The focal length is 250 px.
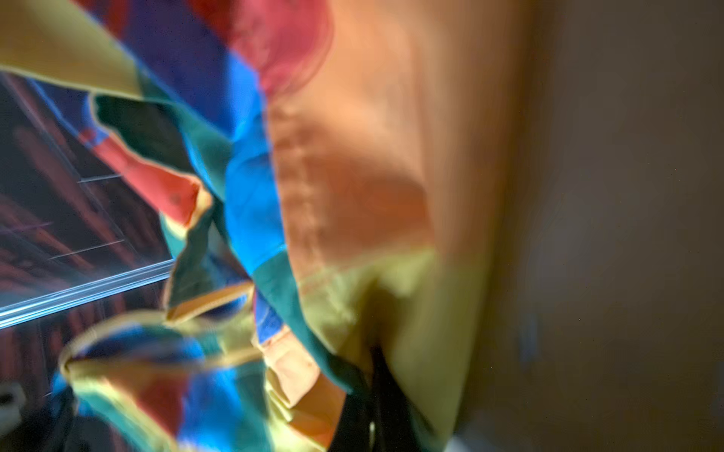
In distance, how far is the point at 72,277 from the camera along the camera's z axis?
610 mm

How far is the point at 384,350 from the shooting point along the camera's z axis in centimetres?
8.4

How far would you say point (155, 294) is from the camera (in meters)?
0.757

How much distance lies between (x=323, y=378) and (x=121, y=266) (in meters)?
0.831

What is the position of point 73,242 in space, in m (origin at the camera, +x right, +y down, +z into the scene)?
(-0.587, 0.036, 0.501)

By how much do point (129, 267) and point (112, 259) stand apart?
3.23 inches

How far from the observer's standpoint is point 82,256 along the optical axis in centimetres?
55.7

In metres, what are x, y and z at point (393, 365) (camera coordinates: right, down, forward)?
(0.008, 0.043, 0.081)

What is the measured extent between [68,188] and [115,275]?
424 mm

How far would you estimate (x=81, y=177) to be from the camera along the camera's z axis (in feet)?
1.273

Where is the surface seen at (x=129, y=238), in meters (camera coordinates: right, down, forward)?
(-0.552, 0.032, 0.582)

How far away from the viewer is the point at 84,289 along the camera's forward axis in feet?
2.192

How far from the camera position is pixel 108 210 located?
0.474 m

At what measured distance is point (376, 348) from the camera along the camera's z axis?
8.6 centimetres

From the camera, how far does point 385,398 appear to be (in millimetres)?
70
